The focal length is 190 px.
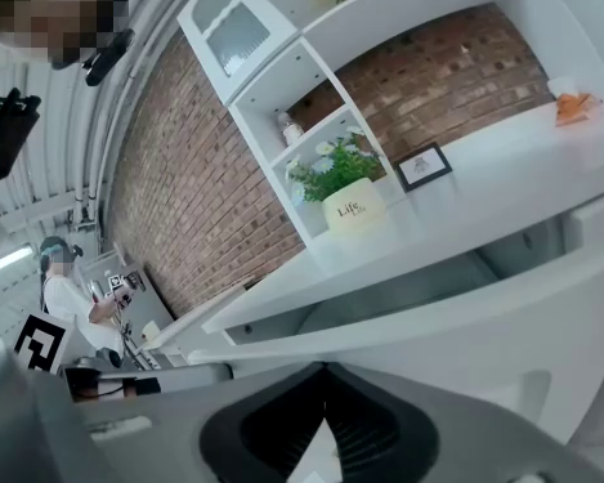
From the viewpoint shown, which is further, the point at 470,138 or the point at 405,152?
the point at 405,152

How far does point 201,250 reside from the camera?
131.7 centimetres

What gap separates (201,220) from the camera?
4.010 feet

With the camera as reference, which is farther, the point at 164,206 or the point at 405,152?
the point at 164,206

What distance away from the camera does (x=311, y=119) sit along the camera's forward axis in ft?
2.429

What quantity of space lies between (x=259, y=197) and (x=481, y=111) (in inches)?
39.41

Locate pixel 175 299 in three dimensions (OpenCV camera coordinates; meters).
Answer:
(-1.311, 0.561, 1.792)

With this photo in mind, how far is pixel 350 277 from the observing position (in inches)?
4.94

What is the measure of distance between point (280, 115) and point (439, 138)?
56.5cm

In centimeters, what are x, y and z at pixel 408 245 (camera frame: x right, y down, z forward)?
(6.4, 0.1, 10.7)

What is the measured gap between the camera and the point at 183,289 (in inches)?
64.18

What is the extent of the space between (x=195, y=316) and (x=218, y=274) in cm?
54.3

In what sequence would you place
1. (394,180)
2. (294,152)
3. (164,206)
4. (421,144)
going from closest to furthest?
(394,180) < (294,152) < (421,144) < (164,206)

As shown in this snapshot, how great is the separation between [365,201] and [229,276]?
113.7 cm

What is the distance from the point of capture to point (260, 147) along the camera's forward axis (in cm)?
54.1

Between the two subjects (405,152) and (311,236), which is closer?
(311,236)

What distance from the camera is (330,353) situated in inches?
3.86

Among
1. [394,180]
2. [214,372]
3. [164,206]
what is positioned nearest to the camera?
[214,372]

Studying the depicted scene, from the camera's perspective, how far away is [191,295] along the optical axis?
1597 mm

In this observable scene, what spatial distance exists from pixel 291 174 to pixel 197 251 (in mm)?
1236

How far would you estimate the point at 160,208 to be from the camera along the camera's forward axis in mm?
1421

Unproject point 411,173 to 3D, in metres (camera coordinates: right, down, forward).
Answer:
(0.336, -0.223, 0.543)

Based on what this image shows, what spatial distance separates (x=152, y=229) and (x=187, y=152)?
0.906 m
